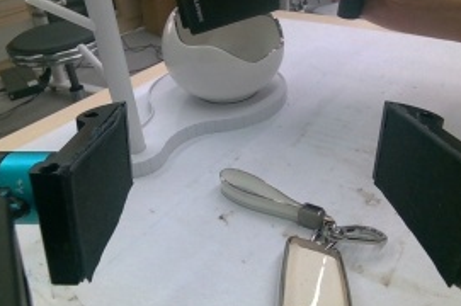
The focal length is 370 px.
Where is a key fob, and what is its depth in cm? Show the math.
Pixel: (315, 300)
Edges: (281, 281), (346, 281)
Size in pixels = 346 - 281 = 65 px
Physical size ≈ 3.8 cm
Distance = focal length * physical size / size in pixels = 370 * 3.8 / 65 = 21.6 cm
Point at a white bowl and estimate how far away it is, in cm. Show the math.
Pixel: (221, 60)
Edges: (163, 55), (280, 59)
Size in pixels = sqrt((280 - 163)^2 + (59 - 55)^2) = 117 px
Physical size ≈ 12.2 cm
Distance = focal length * physical size / size in pixels = 370 * 12.2 / 117 = 38.6 cm
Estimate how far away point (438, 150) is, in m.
0.079
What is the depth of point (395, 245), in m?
0.250
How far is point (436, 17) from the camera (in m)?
0.333
